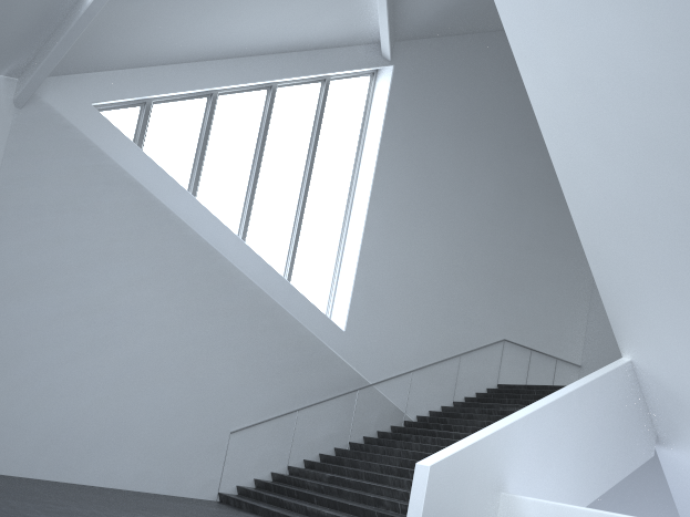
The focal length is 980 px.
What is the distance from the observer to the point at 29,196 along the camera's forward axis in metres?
15.7

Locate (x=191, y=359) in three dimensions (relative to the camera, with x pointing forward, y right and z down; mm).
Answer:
(17635, -2743, 1805)

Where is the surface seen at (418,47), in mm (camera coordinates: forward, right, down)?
(21826, 1621, -4653)

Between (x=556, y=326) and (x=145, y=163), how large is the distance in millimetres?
12433

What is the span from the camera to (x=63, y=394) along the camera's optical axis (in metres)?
16.0

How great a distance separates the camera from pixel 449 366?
73.2 ft

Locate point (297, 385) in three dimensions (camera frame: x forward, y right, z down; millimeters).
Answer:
(19269, -931, 2505)

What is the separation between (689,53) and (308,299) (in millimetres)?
10300

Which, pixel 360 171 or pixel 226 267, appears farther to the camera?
pixel 360 171

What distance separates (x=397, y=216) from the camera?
69.8 feet

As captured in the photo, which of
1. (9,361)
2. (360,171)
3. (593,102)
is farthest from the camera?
(360,171)

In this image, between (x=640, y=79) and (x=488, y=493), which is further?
(x=488, y=493)

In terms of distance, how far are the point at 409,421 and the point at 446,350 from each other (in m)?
2.09

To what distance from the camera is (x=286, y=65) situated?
63.3 feet

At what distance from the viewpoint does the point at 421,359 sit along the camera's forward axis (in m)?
21.7

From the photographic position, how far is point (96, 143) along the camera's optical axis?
16524 millimetres

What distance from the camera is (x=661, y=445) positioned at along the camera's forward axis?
17.9 metres

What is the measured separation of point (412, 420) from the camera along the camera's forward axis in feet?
70.3

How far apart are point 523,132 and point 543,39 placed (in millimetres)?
11459

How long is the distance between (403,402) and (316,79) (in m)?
7.12

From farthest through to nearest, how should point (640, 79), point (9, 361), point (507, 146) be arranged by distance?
point (507, 146) > point (9, 361) > point (640, 79)

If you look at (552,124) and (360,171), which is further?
(360,171)

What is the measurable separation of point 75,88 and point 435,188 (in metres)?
8.72
